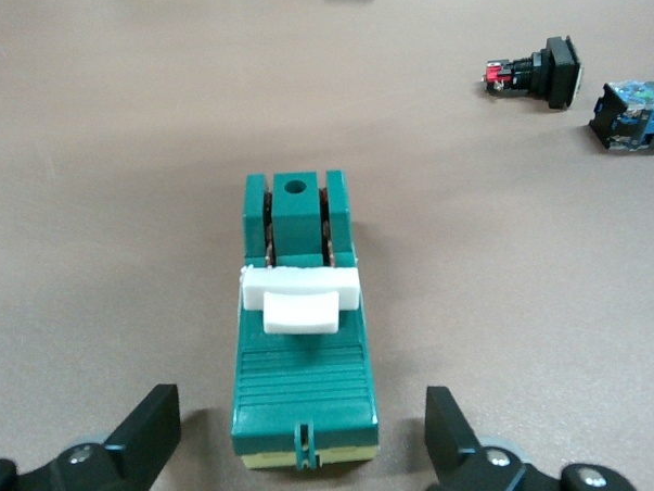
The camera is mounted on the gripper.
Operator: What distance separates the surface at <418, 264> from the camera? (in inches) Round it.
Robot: 8 inches or so.
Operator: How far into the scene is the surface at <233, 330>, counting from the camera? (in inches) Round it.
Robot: Roughly 7 inches.
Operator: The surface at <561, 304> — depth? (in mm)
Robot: I'd estimate 184 millimetres.
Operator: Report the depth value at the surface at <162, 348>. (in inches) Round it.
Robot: Roughly 7 inches from the viewpoint.
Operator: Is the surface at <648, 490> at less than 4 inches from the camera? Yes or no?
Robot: No
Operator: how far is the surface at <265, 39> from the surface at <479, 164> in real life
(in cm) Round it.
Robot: Straight line: 27 centimetres.
